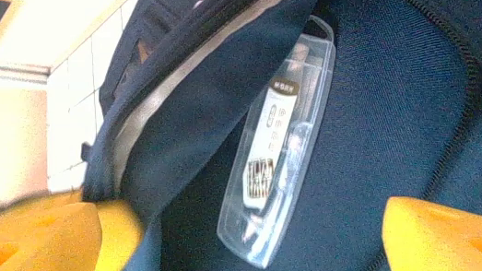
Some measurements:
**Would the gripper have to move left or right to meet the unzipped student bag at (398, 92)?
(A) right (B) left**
A

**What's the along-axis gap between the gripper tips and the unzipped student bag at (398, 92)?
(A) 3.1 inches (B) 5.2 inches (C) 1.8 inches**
A

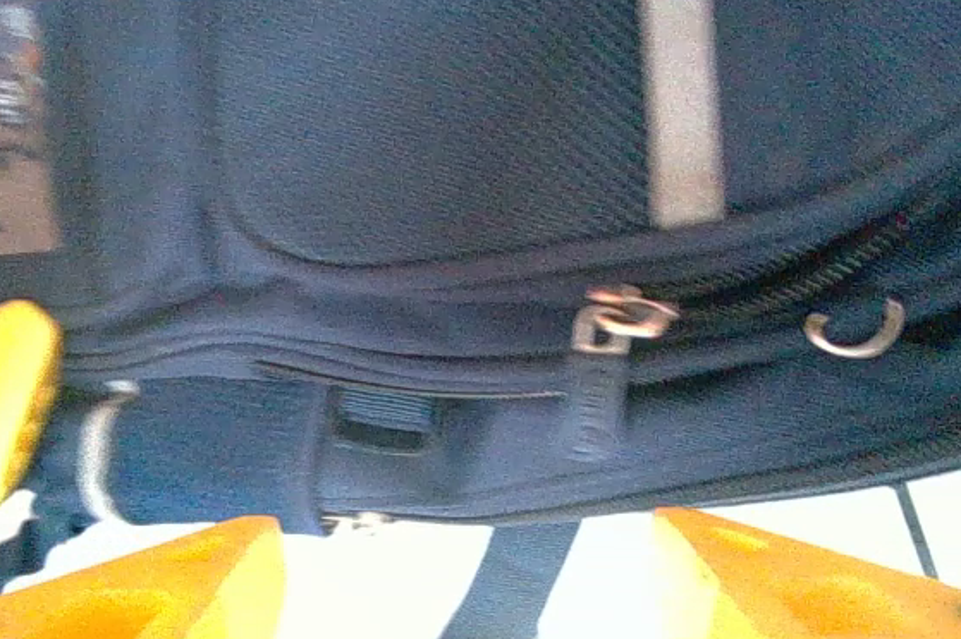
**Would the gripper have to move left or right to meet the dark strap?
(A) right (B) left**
A

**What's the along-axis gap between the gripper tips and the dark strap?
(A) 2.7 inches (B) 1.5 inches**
A

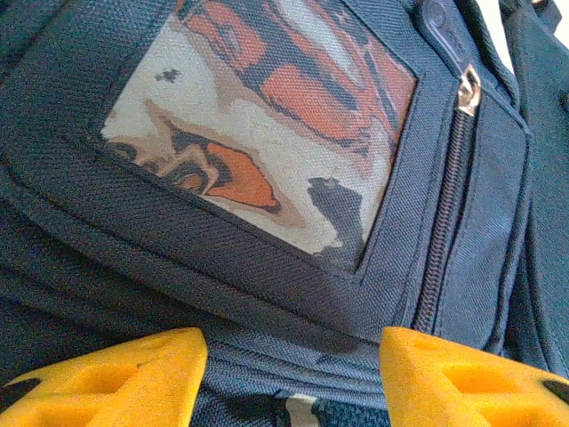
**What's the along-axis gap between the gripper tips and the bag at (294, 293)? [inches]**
0.5 inches

